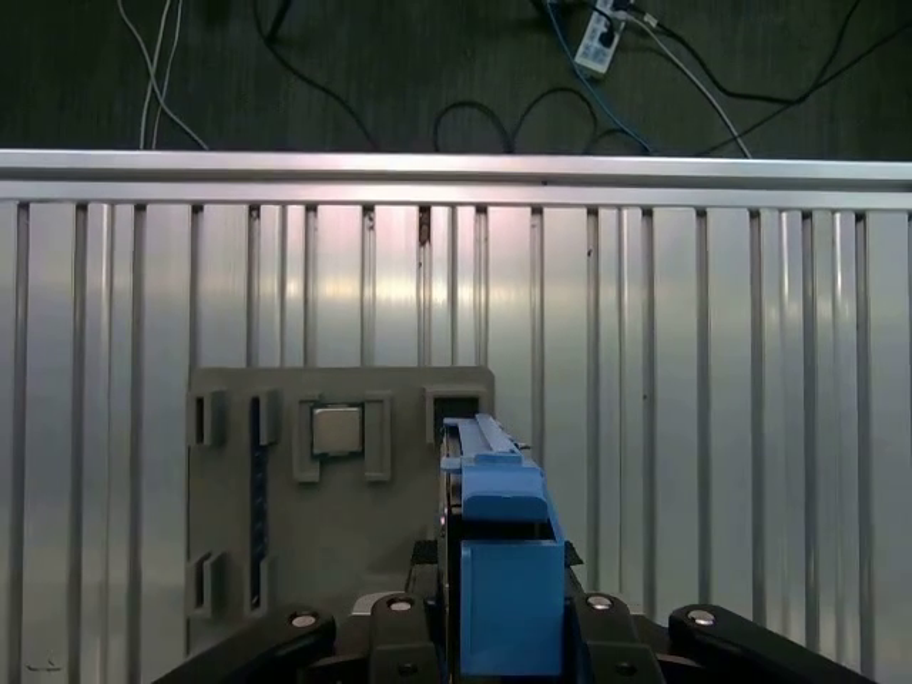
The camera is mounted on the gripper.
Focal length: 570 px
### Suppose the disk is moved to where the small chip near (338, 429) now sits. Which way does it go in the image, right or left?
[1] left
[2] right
[1] left

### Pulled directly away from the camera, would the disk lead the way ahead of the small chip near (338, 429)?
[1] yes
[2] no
[2] no

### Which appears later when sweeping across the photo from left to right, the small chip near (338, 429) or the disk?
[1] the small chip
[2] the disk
[2] the disk

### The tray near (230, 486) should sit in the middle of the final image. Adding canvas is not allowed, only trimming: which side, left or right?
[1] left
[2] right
[2] right

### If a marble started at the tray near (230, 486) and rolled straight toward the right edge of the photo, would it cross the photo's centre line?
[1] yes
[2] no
[1] yes

